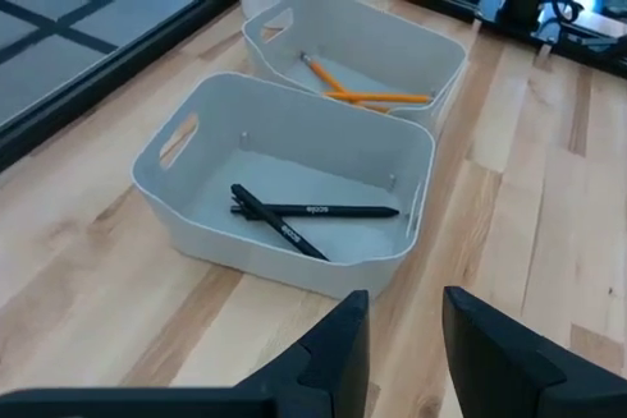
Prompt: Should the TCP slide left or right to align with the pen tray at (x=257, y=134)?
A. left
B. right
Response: A

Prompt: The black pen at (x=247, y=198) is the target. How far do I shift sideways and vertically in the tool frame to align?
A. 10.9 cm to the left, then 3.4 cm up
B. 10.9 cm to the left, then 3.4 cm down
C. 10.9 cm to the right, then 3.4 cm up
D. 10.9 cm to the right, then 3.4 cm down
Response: B

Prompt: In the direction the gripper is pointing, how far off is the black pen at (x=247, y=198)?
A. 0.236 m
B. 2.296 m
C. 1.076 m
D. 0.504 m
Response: A

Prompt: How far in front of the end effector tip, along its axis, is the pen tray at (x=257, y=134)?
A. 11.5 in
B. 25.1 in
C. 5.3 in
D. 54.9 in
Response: A

